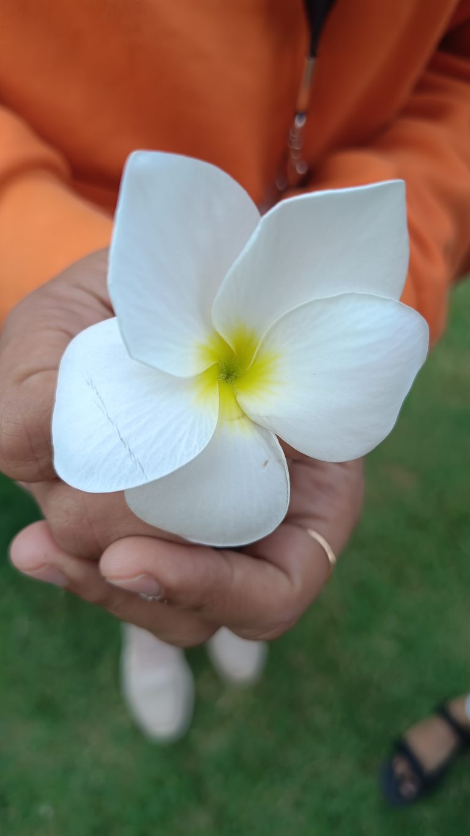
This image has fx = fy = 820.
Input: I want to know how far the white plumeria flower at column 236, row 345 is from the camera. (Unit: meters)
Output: The camera is 0.258 meters from the white plumeria flower at column 236, row 345.
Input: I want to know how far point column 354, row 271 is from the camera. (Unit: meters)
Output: The camera is 0.243 meters from point column 354, row 271.
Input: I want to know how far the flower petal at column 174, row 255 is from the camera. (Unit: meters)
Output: The camera is 0.228 meters from the flower petal at column 174, row 255.
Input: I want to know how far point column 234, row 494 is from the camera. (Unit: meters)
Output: The camera is 0.249 meters from point column 234, row 494.
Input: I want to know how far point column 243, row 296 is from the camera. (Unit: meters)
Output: The camera is 0.243 meters from point column 243, row 296.
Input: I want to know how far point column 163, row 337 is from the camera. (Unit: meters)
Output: The camera is 0.231 meters from point column 163, row 337.
